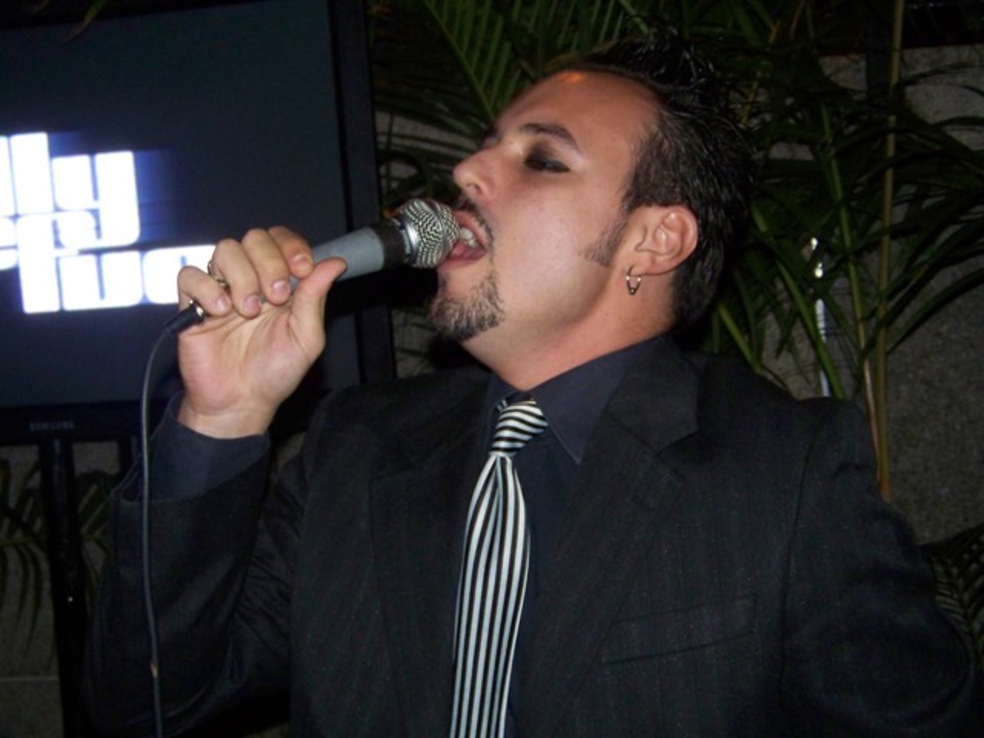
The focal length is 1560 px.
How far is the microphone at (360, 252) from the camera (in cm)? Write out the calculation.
Opposite edges: (175, 333), (445, 204)
Real span parallel to the image plane: about 20.7 cm
Span in pixels = sqrt((445 - 175)^2 + (333 - 204)^2) = 299 px
Distance = focal length * real span / span in pixels = 1560 * 20.7 / 299 = 108.0 cm
